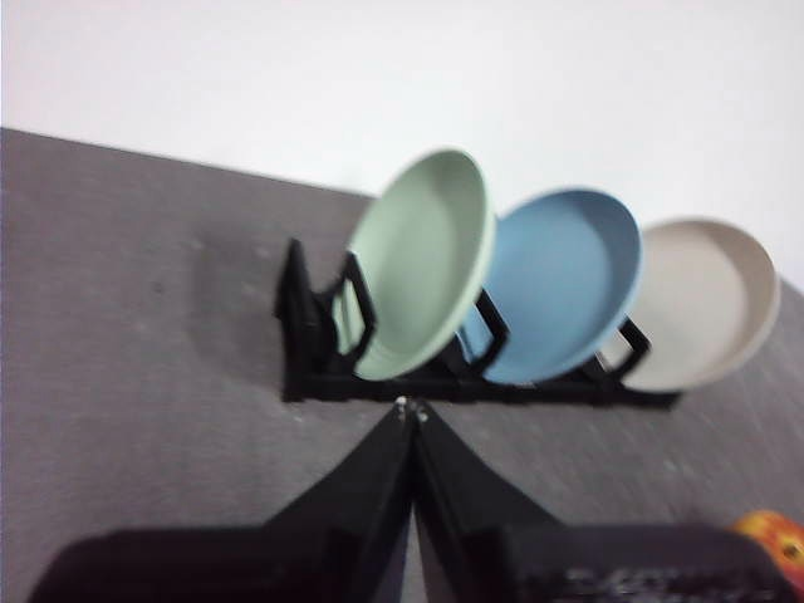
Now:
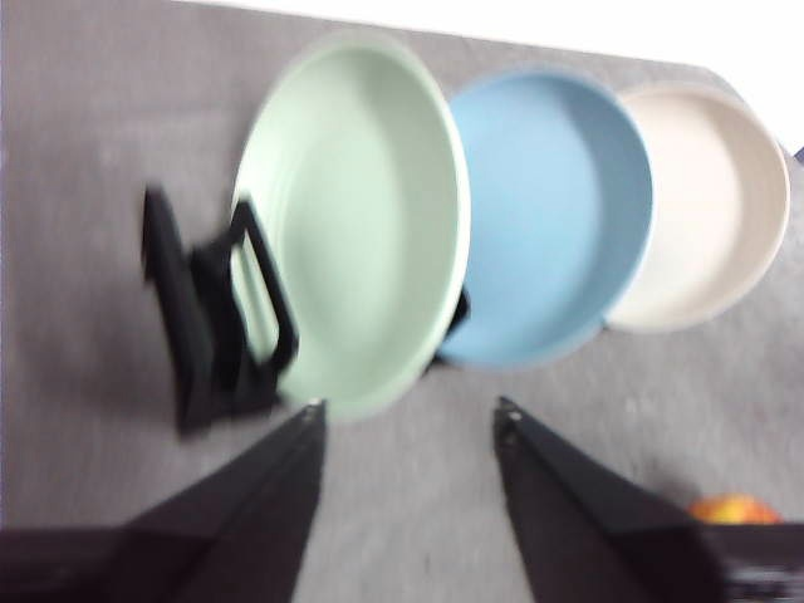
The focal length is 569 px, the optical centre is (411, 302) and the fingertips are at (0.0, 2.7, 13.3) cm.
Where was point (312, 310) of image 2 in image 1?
[387, 324]
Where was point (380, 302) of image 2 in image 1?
[431, 313]
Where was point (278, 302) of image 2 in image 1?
[366, 303]
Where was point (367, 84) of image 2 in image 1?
[441, 176]
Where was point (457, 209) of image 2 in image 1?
[483, 235]
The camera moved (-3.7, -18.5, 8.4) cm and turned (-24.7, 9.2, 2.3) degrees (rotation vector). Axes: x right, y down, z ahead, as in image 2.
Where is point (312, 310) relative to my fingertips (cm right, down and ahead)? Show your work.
Same point in image 1: (387, 324)
Lens distortion: small
Without the rotation = (387, 324) rotated by (24.7, -9.2, -2.3) degrees = (282, 67)
Parallax in y = 67 - 310 = -243 px
Pixels from centre = 67 - 302 = -235 px
Depth = (focal length * move down - pixels from centre * move ahead) / parallax = (569 * (-18.5) - (-235) * 8.4) / (-243) = (-10526.5 - (-1974)) / (-243) = -8552.5 / (-243) = 35.2 cm
Right of the camera = (x - centre x) * depth / focal length = (312 - 411) * 35.2 / 569 = -6.1 cm
Down from the camera = (y - centre y) * depth / focal length = (310 - 302) * 35.2 / 569 = 0.5 cm
From the fingertips = (right, down, depth) - fingertips = (-6.1, 0.5, 35.2) - (0.0, 2.7, 13.3) = (-6.1, -2.2, 21.9) cm
Would the fingertips close on that exact spot? no
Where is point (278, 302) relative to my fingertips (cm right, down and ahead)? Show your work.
Same point in image 1: (366, 303)
Lens distortion: small
Without the rotation = (366, 303) rotated by (24.7, -9.2, -2.3) degrees = (256, 41)
Parallax in y = 41 - 302 = -261 px
Pixels from centre = 41 - 302 = -261 px
Depth = (focal length * move down - pixels from centre * move ahead) / parallax = (569 * (-18.5) - (-261) * 8.4) / (-261) = (-10526.5 - (-2192.4)) / (-261) = -8334.1 / (-261) = 31.9 cm
Right of the camera = (x - centre x) * depth / focal length = (278 - 411) * 31.9 / 569 = -7.5 cm
Down from the camera = (y - centre y) * depth / focal length = (302 - 302) * 31.9 / 569 = 0.0 cm
From the fingertips = (right, down, depth) - fingertips = (-7.5, 0.0, 31.9) - (0.0, 2.7, 13.3) = (-7.5, -2.7, 18.6) cm
Would the fingertips close on that exact spot? no
